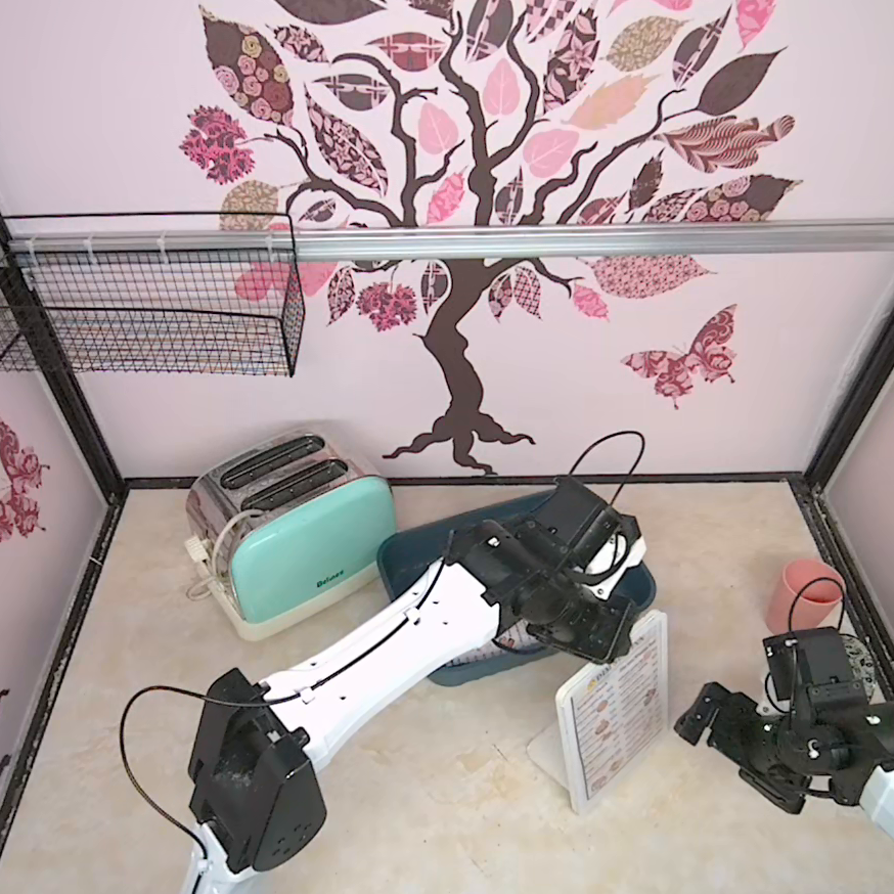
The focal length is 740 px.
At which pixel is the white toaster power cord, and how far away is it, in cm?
(208, 586), 106.4 cm
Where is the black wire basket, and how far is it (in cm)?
(232, 311), 81.5 cm
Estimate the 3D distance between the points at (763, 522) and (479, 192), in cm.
66.2
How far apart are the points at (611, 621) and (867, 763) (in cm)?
23.4
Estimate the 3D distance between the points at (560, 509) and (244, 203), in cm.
60.4
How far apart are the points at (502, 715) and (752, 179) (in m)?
0.741
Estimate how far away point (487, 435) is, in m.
1.221
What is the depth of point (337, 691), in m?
0.505
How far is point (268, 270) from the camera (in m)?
0.944
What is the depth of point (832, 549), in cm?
120.2
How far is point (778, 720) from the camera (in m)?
0.696
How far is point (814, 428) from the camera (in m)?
1.234
